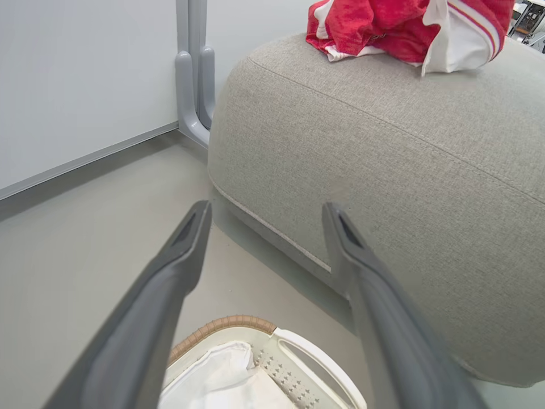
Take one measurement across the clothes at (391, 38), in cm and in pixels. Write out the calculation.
Real span ≈ 24.0 cm
Endpoints: (305, 38), (506, 38)
Span in the image = 506 - 305 = 201 px
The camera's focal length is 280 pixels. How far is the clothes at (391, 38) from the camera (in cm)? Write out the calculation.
Depth = focal length * real span / span in the image = 280 * 24.0 / 201 = 33.4 cm
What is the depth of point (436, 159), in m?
0.270
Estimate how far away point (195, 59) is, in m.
0.613
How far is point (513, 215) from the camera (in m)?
0.246
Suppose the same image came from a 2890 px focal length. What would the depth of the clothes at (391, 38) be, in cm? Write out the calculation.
Depth = focal length * real span / span in the image = 2890 * 24.0 / 201 = 345.1 cm
